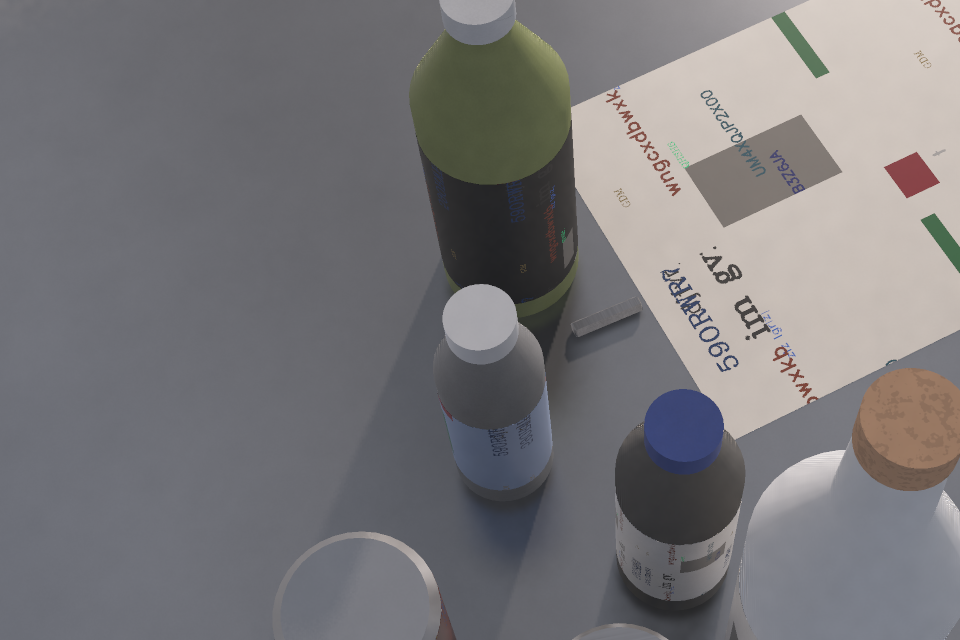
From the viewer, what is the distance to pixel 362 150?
84.2 centimetres

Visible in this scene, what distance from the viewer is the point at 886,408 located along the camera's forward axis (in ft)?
1.400

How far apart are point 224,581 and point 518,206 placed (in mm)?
227

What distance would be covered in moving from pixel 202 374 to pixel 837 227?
1.091ft

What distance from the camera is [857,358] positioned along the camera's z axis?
0.762 m

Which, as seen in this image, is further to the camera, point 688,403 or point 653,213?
point 653,213

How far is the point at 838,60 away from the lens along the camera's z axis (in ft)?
2.767

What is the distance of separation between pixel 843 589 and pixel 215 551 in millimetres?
351

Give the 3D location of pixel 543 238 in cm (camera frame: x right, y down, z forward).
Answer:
(3.0, -3.8, 72.8)

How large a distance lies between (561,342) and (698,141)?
13.9cm

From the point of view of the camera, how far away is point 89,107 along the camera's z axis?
2.857ft

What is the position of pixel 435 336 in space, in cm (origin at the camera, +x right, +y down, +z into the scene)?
(-2.3, 0.8, 78.7)

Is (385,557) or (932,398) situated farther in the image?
(385,557)

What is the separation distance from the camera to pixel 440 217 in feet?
2.389

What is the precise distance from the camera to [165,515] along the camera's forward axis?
0.754m

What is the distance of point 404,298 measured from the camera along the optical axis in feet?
2.620

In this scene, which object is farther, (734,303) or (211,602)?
(734,303)

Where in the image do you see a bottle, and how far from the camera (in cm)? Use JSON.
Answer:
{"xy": [677, 501], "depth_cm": 60.7}
